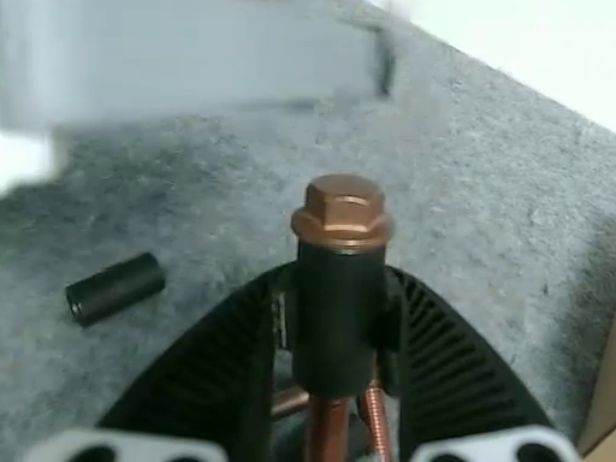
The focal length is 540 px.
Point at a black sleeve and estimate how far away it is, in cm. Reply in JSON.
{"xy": [335, 337], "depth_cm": 11.8}
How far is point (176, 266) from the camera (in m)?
0.250
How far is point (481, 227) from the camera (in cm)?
32.3
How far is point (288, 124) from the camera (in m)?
0.357
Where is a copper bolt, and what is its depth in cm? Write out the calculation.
Location: (344, 213)
Edges: (342, 173), (342, 253)
Size in the image = 253 - 173 = 80 px
Physical size ~ 1.8 cm
Depth = focal length * physical size / size in the image = 540 * 1.8 / 80 = 12.2 cm
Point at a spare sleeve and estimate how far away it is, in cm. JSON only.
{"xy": [114, 289], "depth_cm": 22.0}
